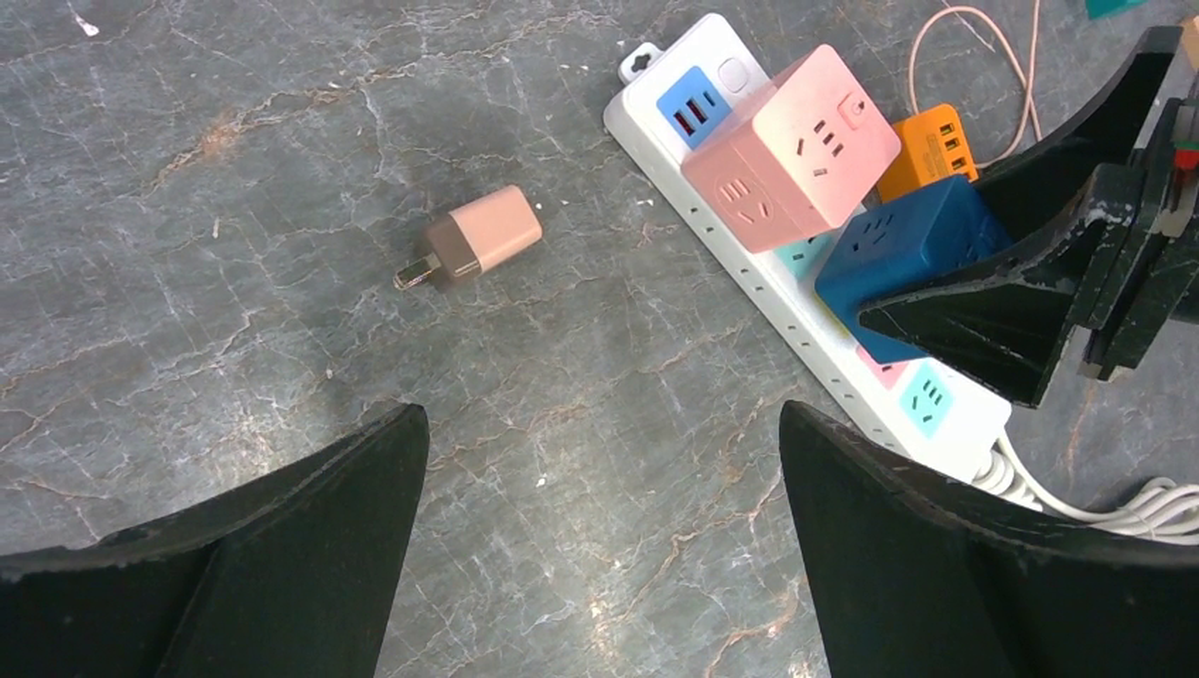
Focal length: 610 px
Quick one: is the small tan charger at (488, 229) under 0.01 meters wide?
no
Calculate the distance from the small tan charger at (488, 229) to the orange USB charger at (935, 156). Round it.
0.27 meters
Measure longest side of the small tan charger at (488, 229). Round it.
0.06 meters
